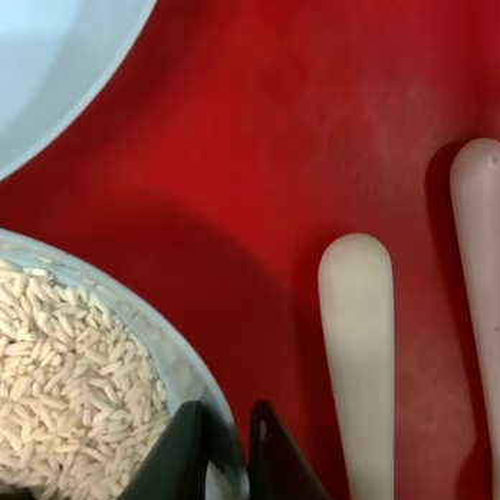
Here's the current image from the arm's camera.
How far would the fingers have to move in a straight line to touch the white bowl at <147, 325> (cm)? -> The fingertips are 3.5 cm from the white bowl at <147, 325>.
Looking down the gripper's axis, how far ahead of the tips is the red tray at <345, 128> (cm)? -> About 6.1 cm.
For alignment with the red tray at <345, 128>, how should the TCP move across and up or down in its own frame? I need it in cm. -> To center the red tray at <345, 128> on the tool axis, the gripper moves 3.3 cm right and 4.8 cm up.
